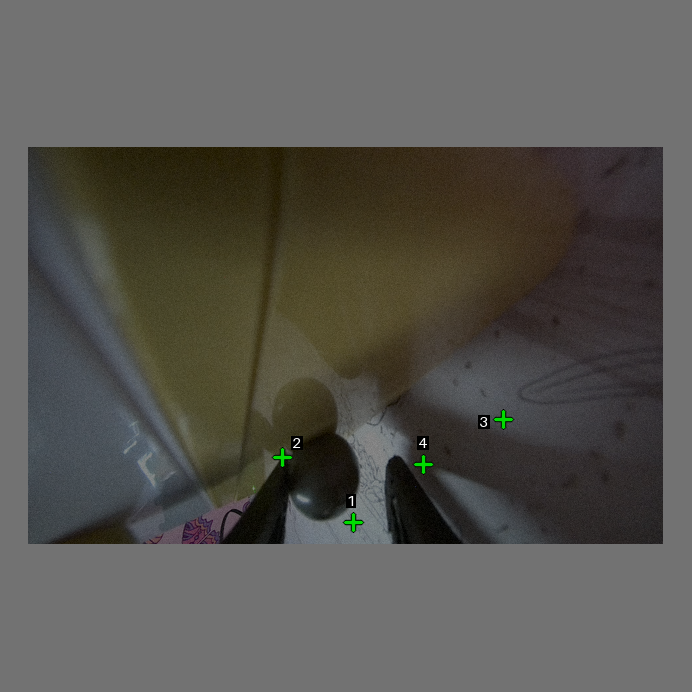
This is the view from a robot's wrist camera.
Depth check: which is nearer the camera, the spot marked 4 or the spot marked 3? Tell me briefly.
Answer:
The spot marked 3, it seems.
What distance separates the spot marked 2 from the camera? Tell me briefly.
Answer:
The spot marked 2 sits about 102 mm away.
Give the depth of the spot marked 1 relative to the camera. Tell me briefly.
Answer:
149 mm.
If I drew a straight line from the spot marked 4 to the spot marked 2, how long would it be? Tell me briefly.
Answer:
Approximately 62 mm.
